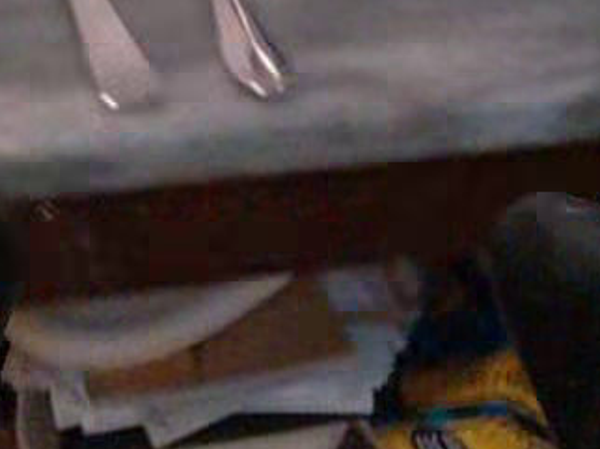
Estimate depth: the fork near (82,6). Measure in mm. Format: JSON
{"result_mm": 235}

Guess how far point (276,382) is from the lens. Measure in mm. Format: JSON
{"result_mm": 665}

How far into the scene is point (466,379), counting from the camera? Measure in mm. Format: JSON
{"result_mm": 802}

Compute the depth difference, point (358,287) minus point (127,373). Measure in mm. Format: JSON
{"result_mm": 111}

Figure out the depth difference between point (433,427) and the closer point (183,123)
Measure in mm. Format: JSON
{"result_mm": 615}

